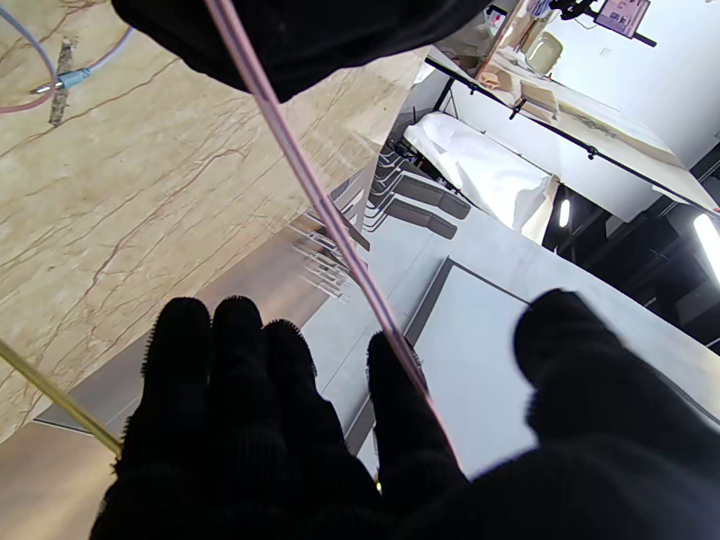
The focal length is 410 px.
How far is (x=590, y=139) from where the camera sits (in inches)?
73.94

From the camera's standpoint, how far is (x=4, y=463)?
14.22 inches

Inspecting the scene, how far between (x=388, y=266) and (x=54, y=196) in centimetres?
74.5

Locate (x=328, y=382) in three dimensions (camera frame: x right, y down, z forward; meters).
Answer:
(-0.049, 0.171, 0.623)

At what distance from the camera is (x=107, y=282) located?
1.158ft

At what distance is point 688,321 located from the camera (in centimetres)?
348.2

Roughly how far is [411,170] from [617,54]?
3.74 metres

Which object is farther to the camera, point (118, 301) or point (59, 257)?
point (118, 301)

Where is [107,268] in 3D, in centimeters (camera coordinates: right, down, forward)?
(-22.2, -0.2, 34.0)

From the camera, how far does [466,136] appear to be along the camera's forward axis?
406.0 centimetres

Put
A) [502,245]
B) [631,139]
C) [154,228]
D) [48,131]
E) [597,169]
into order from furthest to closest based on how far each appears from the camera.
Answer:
[597,169] > [631,139] > [502,245] > [154,228] > [48,131]

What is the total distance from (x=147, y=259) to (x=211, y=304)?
0.694 ft

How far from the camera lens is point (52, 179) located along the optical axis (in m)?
0.24

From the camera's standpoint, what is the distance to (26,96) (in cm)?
20.0

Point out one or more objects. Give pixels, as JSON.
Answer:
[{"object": "taut pink strand", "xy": [311, 187]}]

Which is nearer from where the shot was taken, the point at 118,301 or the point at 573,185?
the point at 118,301

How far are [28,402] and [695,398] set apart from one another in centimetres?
132.7

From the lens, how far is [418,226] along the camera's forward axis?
3.777 ft
